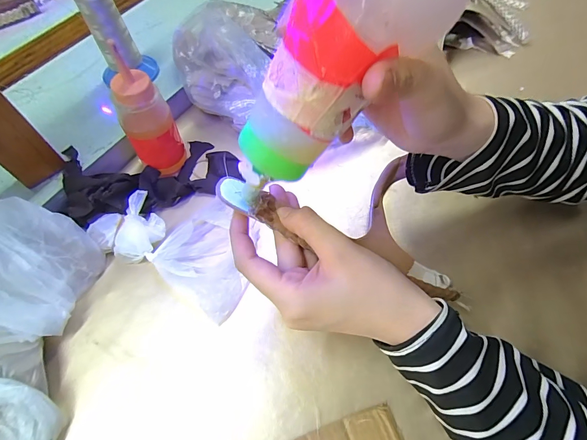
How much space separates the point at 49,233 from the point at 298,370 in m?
0.25

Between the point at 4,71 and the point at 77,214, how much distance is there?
262mm

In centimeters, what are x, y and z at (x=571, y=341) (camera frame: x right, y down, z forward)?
(24.5, 10.7, 29.7)

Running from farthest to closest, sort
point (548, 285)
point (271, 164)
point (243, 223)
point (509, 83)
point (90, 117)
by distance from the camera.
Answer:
point (509, 83) > point (90, 117) > point (548, 285) > point (243, 223) > point (271, 164)

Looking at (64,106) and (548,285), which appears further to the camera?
(64,106)

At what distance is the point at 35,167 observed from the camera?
348 mm

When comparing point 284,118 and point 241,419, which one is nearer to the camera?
point 284,118

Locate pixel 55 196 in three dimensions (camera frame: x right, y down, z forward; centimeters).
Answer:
(-24.7, -2.5, 34.9)

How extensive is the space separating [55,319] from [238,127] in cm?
27.0

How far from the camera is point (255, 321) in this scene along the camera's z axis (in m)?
0.30

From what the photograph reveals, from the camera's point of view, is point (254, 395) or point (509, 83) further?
point (509, 83)

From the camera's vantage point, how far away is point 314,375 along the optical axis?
0.28 meters

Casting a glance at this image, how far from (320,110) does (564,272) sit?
0.32 meters

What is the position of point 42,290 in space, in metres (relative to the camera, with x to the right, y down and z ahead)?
(-0.213, 0.060, 0.286)

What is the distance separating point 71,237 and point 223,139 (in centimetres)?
19.5

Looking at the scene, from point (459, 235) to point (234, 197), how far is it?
247 millimetres

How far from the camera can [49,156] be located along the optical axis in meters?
0.35

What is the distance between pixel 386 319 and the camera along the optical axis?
0.20 m

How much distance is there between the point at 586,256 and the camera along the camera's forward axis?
334 mm

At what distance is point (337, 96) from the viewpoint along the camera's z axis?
0.15m

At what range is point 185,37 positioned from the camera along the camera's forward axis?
41.4 centimetres

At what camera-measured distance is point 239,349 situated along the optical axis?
0.962ft

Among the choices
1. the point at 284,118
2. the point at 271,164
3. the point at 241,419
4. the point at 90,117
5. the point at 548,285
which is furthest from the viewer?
the point at 90,117
